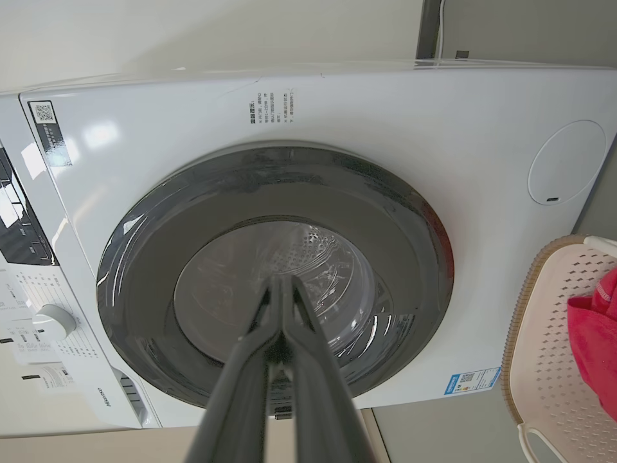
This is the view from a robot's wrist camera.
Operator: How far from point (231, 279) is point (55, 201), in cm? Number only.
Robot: 25.9
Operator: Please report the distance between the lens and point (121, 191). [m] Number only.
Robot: 0.389
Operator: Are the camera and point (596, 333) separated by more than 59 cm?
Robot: No.
